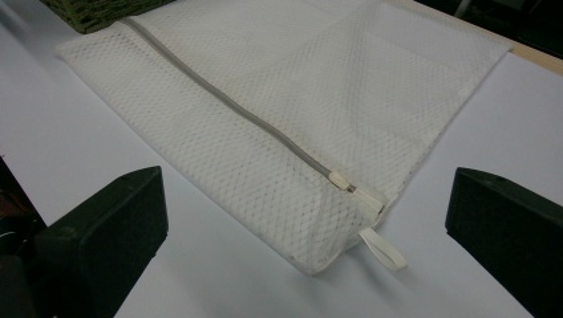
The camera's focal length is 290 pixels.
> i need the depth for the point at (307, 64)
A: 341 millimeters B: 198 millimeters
A
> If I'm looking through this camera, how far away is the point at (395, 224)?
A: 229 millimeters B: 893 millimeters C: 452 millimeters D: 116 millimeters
A
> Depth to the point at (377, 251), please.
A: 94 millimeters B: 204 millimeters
B
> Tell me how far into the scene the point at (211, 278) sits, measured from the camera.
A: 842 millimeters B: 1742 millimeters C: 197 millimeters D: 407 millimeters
C
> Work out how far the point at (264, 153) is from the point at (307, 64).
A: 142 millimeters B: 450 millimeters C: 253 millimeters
A
